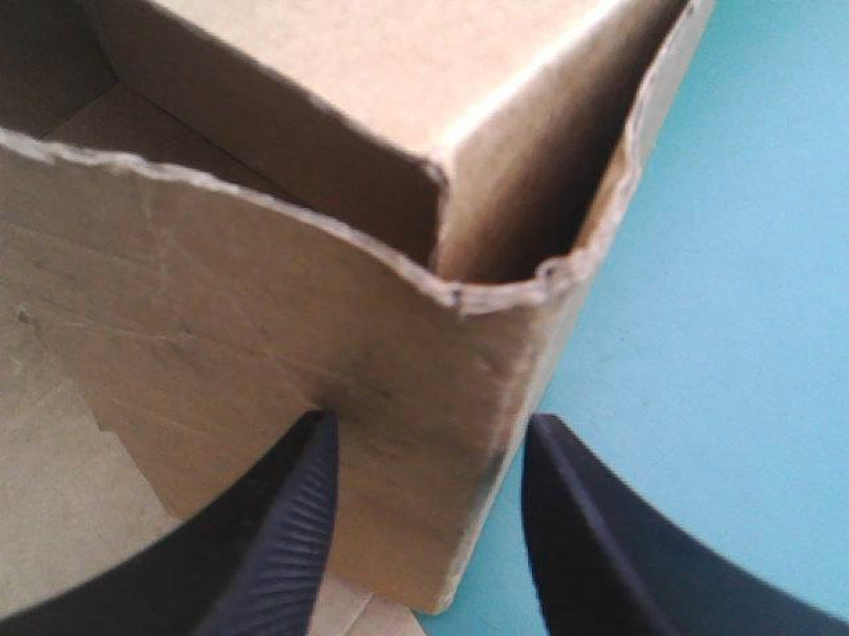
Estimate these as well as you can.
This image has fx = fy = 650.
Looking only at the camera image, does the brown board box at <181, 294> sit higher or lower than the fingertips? Higher
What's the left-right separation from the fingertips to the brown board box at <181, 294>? Left: 4.4 centimetres
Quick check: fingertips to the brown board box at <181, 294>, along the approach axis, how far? Roughly 0.5 centimetres
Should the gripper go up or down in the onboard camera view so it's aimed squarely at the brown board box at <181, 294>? Up
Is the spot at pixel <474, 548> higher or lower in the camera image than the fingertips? Lower
